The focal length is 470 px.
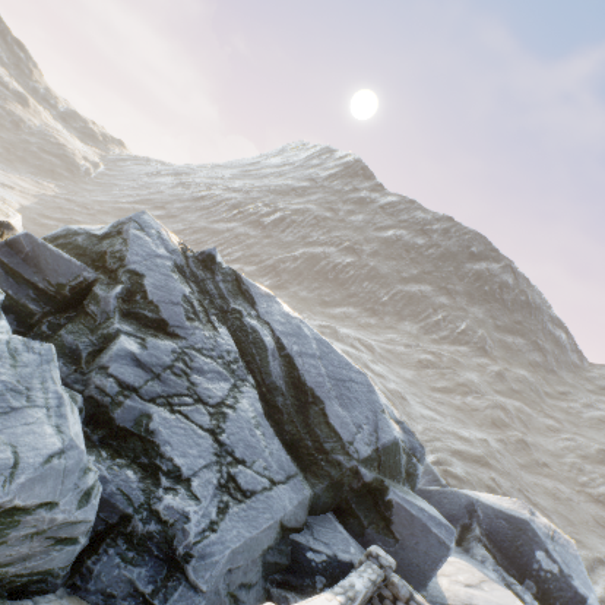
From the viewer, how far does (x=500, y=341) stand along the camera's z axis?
3305 inches

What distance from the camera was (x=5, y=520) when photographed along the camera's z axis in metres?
6.23

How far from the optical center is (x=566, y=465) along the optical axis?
181 ft

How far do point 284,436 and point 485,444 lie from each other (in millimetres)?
38723

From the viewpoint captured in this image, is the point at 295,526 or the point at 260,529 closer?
the point at 260,529

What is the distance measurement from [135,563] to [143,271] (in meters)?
8.30

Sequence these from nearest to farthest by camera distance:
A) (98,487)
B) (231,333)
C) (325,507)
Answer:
(98,487) → (325,507) → (231,333)

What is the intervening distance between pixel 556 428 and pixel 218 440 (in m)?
66.0

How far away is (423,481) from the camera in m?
22.9

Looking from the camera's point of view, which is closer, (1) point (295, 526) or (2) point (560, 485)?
(1) point (295, 526)

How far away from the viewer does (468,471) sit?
3905 cm

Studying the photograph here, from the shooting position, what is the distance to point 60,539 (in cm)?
738

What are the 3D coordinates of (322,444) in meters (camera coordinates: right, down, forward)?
(0.54, 4.30, 13.79)

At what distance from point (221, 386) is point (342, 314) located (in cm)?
6543

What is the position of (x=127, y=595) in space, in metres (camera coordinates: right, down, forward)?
(-3.44, 5.79, 8.36)

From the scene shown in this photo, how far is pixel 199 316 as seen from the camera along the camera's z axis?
13.9 metres

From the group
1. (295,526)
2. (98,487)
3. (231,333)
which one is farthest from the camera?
(231,333)

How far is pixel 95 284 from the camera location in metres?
13.7

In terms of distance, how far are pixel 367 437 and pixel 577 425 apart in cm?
6704

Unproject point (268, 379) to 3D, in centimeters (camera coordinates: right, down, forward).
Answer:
(-111, 242, 1429)

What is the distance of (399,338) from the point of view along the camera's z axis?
73.8 metres

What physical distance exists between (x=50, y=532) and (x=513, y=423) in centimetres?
6055

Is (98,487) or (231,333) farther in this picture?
(231,333)
